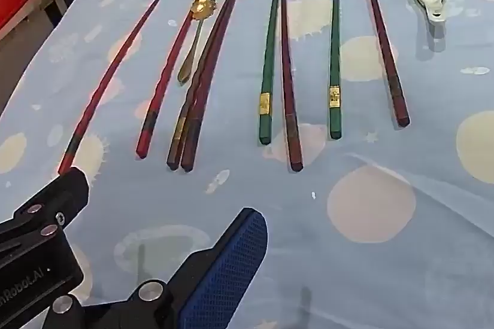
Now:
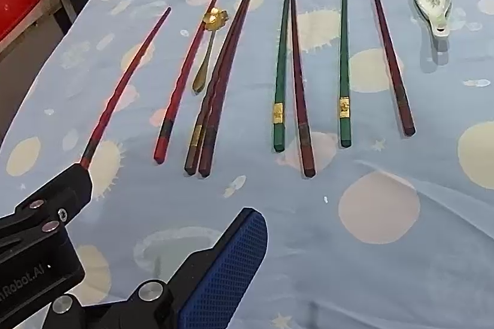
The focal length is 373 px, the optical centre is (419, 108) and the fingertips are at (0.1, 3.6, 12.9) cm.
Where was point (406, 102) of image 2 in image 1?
[400, 91]
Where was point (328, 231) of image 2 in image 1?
[316, 229]
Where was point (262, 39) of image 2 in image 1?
[250, 27]
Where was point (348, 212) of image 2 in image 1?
[338, 208]
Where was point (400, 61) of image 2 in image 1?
[395, 49]
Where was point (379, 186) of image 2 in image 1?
[372, 180]
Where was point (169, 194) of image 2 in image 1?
[152, 190]
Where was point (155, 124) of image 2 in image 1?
[139, 116]
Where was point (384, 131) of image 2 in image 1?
[376, 122]
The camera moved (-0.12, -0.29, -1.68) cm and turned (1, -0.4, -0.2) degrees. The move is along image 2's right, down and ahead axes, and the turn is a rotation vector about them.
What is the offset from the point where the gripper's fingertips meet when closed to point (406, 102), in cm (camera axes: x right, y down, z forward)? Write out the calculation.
Match in image 1: (400, 91)
Lens distortion: small
Without the rotation = (400, 91) rotated by (-1, 0.4, 0.2) degrees = (403, 97)
Shift in y = 97 - 102 = -5 px, too small to triangulate
Depth by eye: about 26.6 cm
Right of the camera = (x - centre x) * depth / focal length = (406 - 419) * 26.6 / 373 = -0.9 cm
Down from the camera = (y - centre y) * depth / focal length = (102 - 108) * 26.6 / 373 = -0.4 cm
Offset = (right, down, depth) - fingertips = (-0.9, -0.4, 26.6) - (0.1, 3.6, 12.9) = (-1.0, -4.0, 13.7) cm
Between the fingers? no
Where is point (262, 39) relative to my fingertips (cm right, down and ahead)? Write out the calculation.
Match in image 1: (250, 27)
Lens distortion: too large to triangulate
Depth by eye: about 32.4 cm
Right of the camera: about -14.8 cm
Down from the camera: about -6.5 cm
Offset = (right, down, depth) - fingertips = (-14.8, -6.5, 32.4) - (0.1, 3.6, 12.9) = (-14.9, -10.1, 19.5) cm
Between the fingers? no
